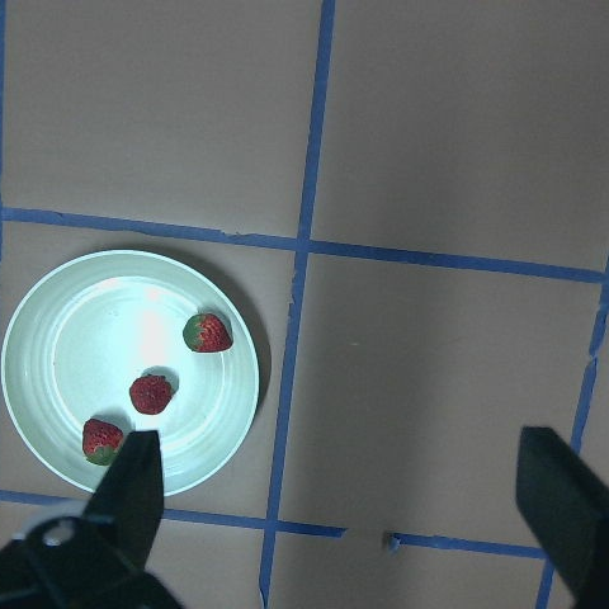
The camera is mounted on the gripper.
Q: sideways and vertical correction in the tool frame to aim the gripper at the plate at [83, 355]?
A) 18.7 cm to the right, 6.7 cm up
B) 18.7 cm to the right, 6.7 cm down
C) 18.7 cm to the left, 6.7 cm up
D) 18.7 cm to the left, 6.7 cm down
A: D
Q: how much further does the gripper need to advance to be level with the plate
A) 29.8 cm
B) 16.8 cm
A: A
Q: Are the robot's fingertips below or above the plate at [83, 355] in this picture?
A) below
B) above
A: A
